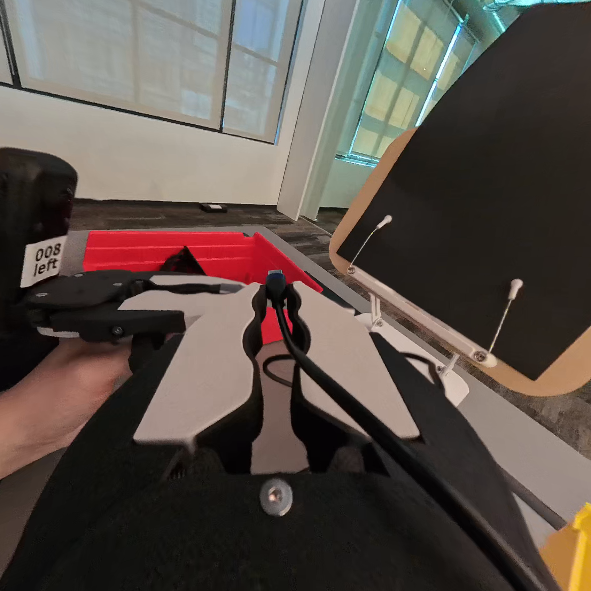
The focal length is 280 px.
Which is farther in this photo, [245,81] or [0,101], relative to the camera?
[245,81]

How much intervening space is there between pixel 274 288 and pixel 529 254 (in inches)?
12.87

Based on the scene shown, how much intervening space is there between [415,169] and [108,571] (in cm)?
47.2

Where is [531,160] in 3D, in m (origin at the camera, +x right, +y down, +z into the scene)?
(0.270, -0.155, 0.345)

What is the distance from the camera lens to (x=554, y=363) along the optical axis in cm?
29.9

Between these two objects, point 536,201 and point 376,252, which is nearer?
point 536,201

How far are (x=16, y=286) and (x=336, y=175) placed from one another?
448.1cm

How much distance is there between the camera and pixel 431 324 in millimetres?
351

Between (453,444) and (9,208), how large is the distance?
0.23m

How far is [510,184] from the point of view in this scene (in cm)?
35.0

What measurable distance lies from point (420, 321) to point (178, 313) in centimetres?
29.8

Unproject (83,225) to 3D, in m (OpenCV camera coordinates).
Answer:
(-1.602, -0.521, 2.030)

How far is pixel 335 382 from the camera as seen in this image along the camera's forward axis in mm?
78

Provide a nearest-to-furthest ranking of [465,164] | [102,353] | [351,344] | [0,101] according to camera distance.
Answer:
[351,344]
[102,353]
[465,164]
[0,101]

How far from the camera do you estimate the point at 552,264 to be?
312 millimetres

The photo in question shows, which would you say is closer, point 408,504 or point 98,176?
point 408,504

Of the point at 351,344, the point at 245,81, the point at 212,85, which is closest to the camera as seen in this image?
the point at 351,344

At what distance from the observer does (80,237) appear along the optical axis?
547mm

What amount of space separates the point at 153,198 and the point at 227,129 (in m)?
1.05

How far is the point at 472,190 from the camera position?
368 millimetres

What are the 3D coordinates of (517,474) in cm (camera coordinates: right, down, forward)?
(28.5, 23.2, 37.5)

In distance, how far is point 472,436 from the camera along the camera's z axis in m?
0.07

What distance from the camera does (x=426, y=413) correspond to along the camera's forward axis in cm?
7.1
